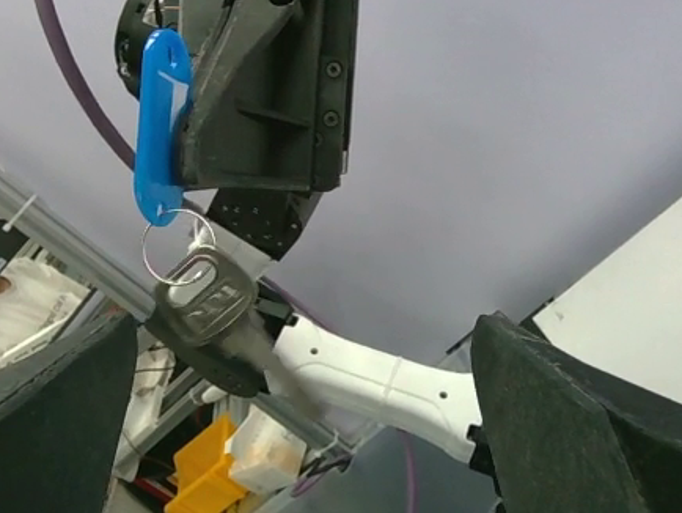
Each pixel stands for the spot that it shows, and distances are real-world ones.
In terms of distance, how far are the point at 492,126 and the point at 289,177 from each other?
1.845 feet

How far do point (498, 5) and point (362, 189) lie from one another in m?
0.254

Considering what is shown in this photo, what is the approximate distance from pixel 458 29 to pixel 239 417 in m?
0.686

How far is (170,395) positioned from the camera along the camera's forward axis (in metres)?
1.433

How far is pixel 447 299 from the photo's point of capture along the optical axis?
83.3 centimetres

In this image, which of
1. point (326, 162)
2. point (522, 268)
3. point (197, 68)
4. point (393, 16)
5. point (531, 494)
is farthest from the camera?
point (522, 268)

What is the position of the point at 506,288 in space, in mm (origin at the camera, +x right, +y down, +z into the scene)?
(221, 43, 838)

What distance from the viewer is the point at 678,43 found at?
0.726m

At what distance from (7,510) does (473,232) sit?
746mm

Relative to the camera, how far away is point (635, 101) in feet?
2.461

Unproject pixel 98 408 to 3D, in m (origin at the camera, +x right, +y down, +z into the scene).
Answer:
(-0.048, 0.030, 0.120)

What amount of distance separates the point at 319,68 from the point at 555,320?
2.026 feet

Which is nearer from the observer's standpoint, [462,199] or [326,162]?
[326,162]

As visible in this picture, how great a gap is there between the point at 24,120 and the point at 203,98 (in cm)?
58.4

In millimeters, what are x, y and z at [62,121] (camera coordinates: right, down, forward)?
(-305, -147, 660)

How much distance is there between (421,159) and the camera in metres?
0.742

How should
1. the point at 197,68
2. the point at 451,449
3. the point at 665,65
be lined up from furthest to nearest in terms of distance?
1. the point at 665,65
2. the point at 451,449
3. the point at 197,68

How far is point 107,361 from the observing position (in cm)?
12.5

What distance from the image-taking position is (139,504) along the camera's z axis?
250.9 centimetres

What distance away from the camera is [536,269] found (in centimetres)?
83.2

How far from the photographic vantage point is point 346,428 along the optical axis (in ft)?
2.875

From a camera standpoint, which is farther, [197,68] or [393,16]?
[393,16]
